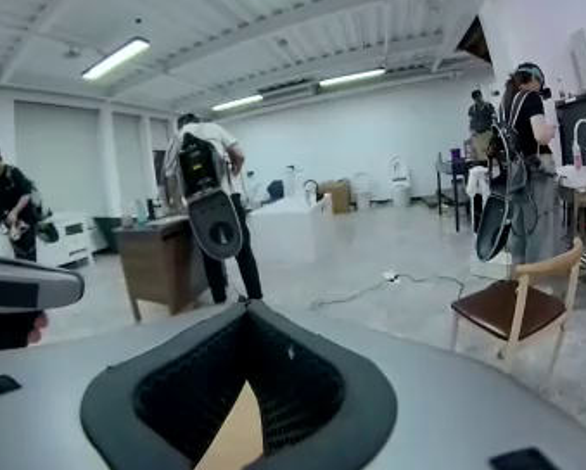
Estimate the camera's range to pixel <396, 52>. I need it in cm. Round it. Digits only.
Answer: 341
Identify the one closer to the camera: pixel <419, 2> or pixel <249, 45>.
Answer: pixel <419, 2>
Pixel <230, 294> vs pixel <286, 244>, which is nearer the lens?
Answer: pixel <230, 294>
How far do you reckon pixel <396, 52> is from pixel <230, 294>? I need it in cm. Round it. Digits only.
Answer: 417
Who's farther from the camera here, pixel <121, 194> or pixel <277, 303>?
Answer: pixel <121, 194>
